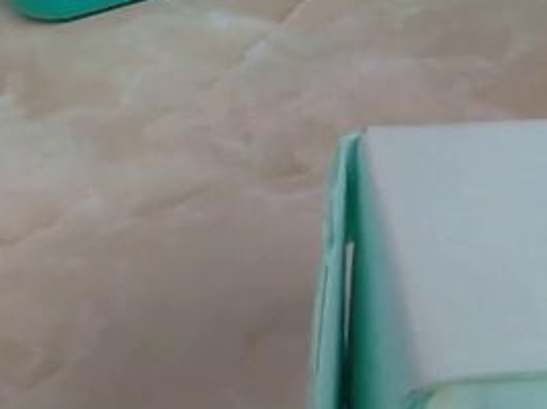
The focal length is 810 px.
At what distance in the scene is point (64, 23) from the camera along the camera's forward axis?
0.942ft

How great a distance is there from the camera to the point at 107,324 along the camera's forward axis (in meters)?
0.20

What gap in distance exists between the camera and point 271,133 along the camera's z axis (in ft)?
0.80

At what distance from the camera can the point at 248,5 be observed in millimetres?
291

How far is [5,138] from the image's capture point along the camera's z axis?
247 mm

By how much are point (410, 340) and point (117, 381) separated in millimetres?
128

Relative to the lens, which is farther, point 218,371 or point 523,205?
point 218,371

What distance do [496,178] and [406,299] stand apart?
1.9cm

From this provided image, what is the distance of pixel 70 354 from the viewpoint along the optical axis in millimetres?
194

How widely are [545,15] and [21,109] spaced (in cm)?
18.1

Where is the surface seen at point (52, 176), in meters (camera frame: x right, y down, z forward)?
(-0.062, -0.008, 0.235)

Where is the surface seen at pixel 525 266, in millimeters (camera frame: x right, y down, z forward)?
(25, 6, 78)

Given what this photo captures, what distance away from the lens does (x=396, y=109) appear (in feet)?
0.82

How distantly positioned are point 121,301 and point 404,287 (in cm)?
13.8

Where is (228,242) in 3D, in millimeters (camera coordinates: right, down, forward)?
(-11, 10, 216)

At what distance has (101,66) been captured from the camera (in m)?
0.27

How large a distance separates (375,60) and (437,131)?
0.18m

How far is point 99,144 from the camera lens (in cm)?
24.4

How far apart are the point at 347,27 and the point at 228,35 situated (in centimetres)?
4.1
